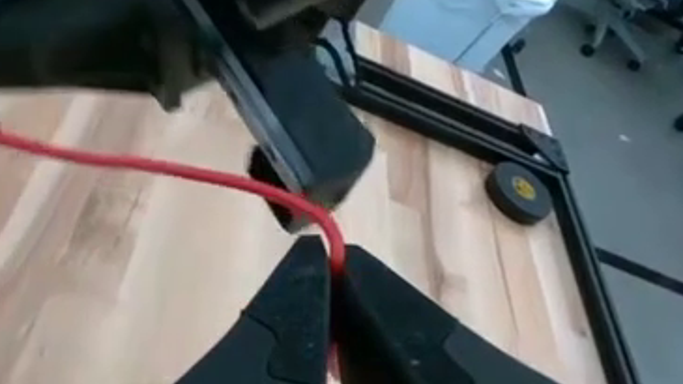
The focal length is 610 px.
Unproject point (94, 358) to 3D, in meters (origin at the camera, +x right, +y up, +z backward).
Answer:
(-0.156, -0.105, -0.372)

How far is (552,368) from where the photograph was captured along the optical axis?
57.1 centimetres

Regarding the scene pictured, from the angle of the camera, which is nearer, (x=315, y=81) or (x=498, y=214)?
(x=315, y=81)

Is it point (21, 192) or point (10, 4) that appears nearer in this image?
point (10, 4)

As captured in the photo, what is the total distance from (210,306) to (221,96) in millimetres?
228

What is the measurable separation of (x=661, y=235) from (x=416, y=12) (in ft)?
4.609

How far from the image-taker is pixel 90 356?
1.217 ft

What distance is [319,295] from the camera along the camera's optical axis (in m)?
0.083

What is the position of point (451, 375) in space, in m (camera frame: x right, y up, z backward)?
(0.011, -0.019, -0.064)

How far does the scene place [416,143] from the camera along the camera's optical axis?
0.690m

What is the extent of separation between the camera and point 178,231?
18.15 inches

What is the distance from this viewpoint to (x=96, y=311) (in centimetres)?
39.0

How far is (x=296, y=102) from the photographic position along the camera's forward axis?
0.156 m

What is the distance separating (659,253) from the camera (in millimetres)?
2408

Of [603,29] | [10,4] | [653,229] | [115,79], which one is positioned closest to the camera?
[10,4]

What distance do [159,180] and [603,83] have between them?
123.98 inches

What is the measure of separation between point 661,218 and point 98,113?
256.3 cm

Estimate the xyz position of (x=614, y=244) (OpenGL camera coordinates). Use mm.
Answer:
(966, -183, -2291)

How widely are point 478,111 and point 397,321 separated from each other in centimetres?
72.1

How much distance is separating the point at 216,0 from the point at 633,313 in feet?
7.203

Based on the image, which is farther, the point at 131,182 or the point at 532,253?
the point at 532,253

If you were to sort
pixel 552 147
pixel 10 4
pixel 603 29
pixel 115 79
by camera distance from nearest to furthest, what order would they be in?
pixel 10 4 → pixel 115 79 → pixel 552 147 → pixel 603 29

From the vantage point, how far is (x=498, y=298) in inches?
23.48
